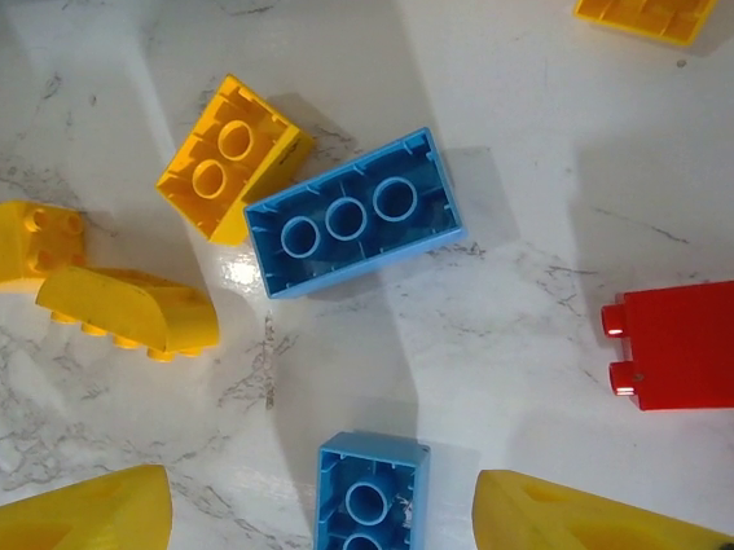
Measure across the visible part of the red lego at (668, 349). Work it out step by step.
True size: about 3.1 cm
Edges: (666, 287), (671, 408)
Size in the image = sqrt((671 - 666)^2 + (408 - 287)^2) = 121 px
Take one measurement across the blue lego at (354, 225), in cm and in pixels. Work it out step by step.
True size: about 3.3 cm
Edges: (334, 169), (370, 269)
Size in the image = sqrt((370 - 334)^2 + (269 - 169)^2) = 106 px
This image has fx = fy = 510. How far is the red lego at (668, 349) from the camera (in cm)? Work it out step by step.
Depth = focal length * true size / size in the image = 510 * 3.1 / 121 = 13.1 cm
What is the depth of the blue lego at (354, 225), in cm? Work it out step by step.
Depth = focal length * true size / size in the image = 510 * 3.3 / 106 = 15.9 cm
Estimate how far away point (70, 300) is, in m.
0.184
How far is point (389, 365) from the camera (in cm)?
17.3
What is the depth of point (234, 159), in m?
0.170
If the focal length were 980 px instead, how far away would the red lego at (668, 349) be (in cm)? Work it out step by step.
Depth = focal length * true size / size in the image = 980 * 3.1 / 121 = 25.1 cm
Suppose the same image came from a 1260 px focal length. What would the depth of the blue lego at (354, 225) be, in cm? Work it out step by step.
Depth = focal length * true size / size in the image = 1260 * 3.3 / 106 = 39.2 cm
